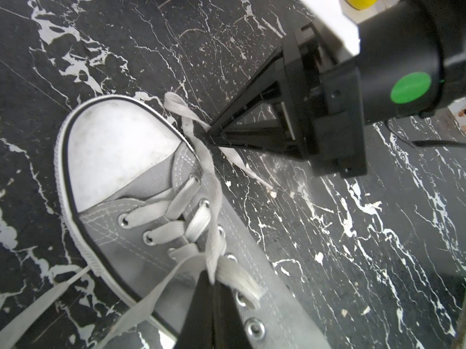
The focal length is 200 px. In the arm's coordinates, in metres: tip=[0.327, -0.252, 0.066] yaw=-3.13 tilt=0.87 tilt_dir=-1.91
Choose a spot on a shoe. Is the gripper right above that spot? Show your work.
Shoe: at (155, 226)
Going straight down, the gripper lands at: (186, 267)
Gap right in the image ≈ -0.029 m
Gap up in the image ≈ 0.024 m
Image right, in the arm's axes = (cos(yaw), sin(yaw)) = (cos(-3.13), sin(-3.13)) = (-1.000, -0.012)
Image up, in the arm's axes = (-sin(yaw), cos(yaw)) = (0.012, -1.000)
Move = gap right · image right + gap up · image up = -0.029 · (-1.000, -0.012) + 0.024 · (0.012, -1.000) = (0.029, -0.024) m
Target = tip + move = (0.327, -0.252) + (0.029, -0.024) = (0.356, -0.276) m
Length of the move = √(0.029² + (-0.024)²) = 0.038 m
Lined up (within 0.02 m)? 0.038 ≥ 0.02, so no
